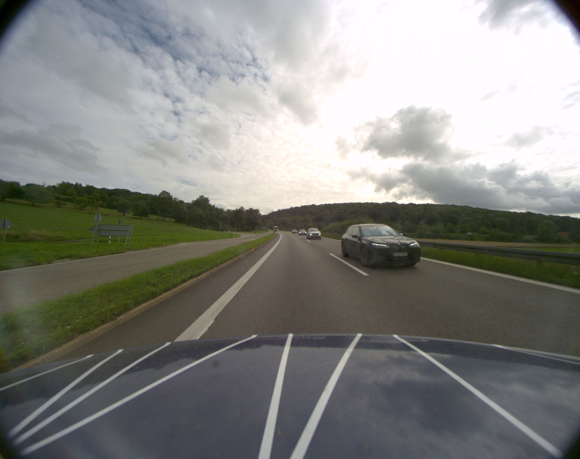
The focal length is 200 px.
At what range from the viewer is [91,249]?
14.3 metres

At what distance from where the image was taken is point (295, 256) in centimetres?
1260

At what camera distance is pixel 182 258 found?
12.3 meters

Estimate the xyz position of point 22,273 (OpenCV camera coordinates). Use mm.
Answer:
(-11207, 1737, 8492)

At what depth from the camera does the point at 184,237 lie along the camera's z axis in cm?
3339

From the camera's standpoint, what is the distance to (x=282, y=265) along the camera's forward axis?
30.9ft

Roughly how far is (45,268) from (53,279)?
380cm

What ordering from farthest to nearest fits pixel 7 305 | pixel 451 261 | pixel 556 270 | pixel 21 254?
1. pixel 21 254
2. pixel 451 261
3. pixel 556 270
4. pixel 7 305

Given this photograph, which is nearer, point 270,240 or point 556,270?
point 556,270

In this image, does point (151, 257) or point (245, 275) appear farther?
point (151, 257)

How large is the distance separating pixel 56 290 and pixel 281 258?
8578mm

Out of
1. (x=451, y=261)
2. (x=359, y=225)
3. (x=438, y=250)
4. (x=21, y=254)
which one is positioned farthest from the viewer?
(x=359, y=225)

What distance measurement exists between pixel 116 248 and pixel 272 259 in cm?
1271

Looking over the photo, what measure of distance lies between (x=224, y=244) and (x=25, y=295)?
17.4 m

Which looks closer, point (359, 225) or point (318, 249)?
point (318, 249)

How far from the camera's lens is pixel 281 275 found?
7.59 meters

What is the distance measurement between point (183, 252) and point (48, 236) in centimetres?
1944

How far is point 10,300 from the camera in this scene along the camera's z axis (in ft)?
17.0

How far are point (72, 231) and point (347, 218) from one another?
40692 mm

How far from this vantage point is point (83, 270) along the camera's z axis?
29.1 ft

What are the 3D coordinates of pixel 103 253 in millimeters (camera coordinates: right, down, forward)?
(-12082, 1375, 13112)

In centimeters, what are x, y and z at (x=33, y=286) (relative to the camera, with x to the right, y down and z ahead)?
(-818, 173, 646)

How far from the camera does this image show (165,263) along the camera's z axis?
1049 centimetres
